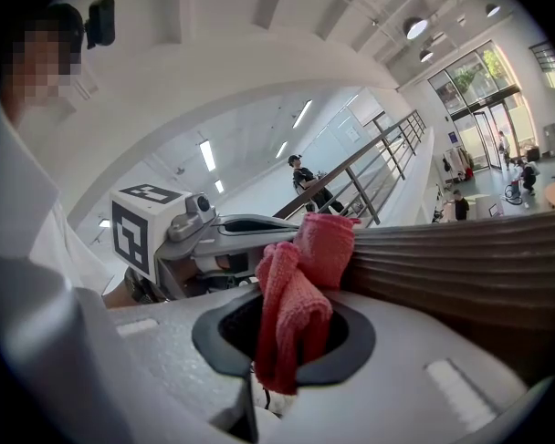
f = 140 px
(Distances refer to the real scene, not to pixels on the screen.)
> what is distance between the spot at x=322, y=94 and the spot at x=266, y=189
4.38 m.
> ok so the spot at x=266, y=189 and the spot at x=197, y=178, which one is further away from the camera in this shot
The spot at x=266, y=189.
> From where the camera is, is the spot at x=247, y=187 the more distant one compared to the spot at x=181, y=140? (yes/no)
Yes.
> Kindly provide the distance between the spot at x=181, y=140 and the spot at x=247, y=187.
3.70 m.
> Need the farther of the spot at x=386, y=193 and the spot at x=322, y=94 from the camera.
The spot at x=322, y=94.
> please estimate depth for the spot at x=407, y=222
1.23 m.
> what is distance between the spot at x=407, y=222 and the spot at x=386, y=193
0.57 m.
